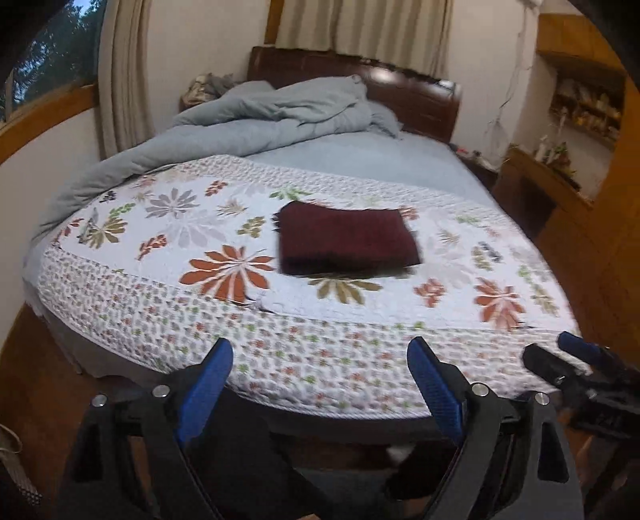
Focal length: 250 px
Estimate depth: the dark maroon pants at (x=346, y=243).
484 millimeters
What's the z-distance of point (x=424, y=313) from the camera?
430 millimeters
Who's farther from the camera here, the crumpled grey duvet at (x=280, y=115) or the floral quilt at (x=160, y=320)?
the crumpled grey duvet
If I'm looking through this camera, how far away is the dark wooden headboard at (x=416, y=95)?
1488 millimeters
